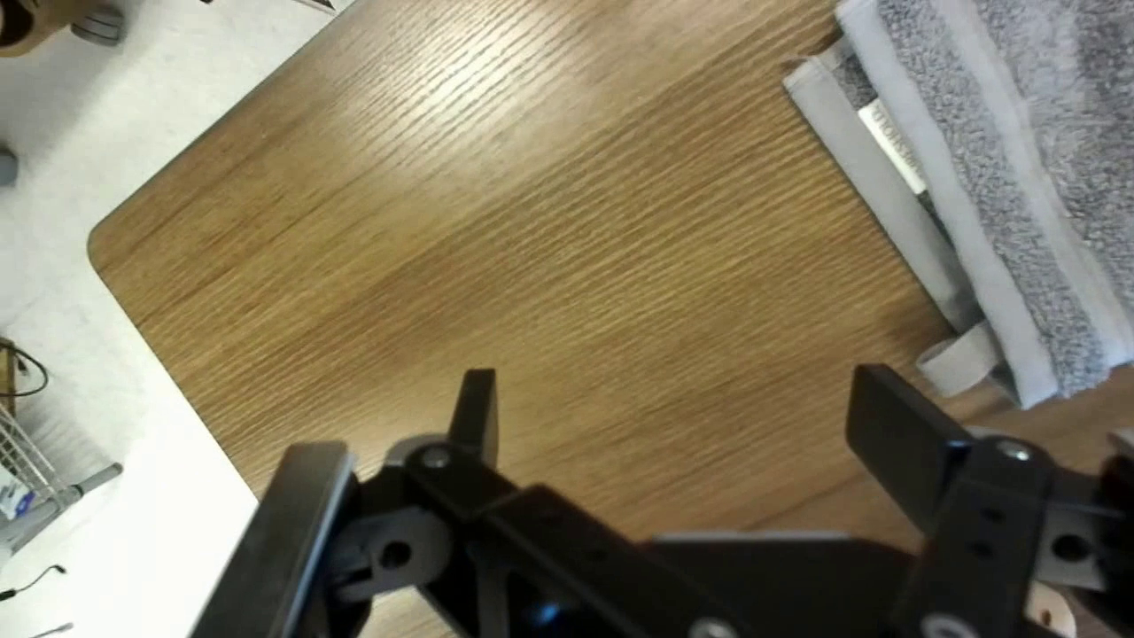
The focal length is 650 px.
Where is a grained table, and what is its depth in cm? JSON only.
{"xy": [496, 283], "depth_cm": 30.0}
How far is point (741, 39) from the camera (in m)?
0.255
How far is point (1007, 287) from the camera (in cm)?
24.7
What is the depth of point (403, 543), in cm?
11.3
